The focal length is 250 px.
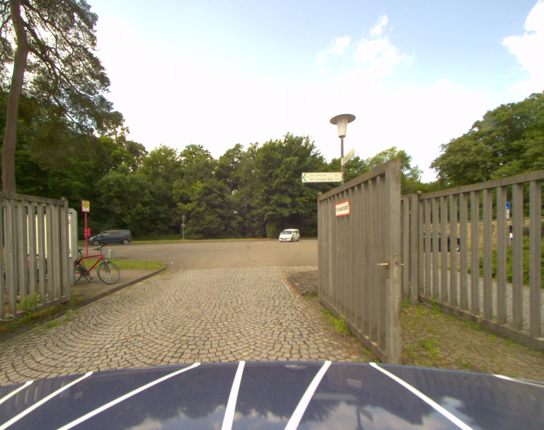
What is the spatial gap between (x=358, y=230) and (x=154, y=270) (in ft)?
30.9

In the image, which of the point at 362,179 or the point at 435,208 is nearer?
the point at 435,208

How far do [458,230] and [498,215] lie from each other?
28.5 inches

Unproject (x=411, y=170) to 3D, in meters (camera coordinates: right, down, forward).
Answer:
(32.37, -10.29, 65.75)

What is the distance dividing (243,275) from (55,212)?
631 cm

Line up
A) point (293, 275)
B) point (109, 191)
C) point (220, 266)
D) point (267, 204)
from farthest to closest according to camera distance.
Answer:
1. point (267, 204)
2. point (109, 191)
3. point (220, 266)
4. point (293, 275)

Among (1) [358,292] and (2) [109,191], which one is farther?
(2) [109,191]

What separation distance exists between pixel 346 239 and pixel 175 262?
41.0 ft

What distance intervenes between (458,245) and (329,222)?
6.87 ft

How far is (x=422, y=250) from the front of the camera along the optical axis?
17.5 ft

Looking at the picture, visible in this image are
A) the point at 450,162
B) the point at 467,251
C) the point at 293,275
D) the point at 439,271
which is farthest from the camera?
the point at 450,162

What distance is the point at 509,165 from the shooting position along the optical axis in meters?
38.2

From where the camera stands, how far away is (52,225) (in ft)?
15.0

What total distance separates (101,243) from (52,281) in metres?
28.0

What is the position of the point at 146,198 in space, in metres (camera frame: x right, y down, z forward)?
(-19.97, -2.70, 38.43)

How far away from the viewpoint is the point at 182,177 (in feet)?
178

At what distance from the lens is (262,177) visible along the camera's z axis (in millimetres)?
45432

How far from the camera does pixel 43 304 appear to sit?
4259mm

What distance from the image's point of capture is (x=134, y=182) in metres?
37.5

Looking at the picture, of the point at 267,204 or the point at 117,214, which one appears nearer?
the point at 117,214

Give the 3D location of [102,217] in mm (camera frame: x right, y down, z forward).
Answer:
(-27424, 309, 38073)

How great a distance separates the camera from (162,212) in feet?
144

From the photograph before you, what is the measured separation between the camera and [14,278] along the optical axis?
370 cm
